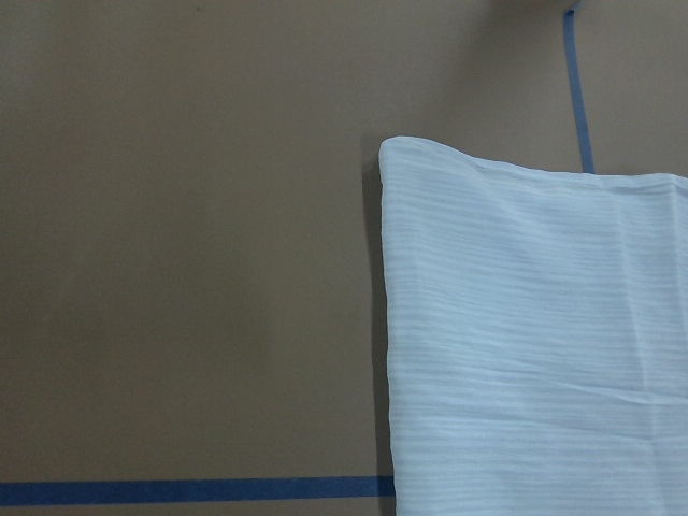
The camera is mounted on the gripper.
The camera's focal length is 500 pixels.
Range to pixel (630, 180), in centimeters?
35.8

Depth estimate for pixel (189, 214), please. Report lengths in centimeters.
27.9

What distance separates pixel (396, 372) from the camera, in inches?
10.9

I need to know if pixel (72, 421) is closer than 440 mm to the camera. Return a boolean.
true

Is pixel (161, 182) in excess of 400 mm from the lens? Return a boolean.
false

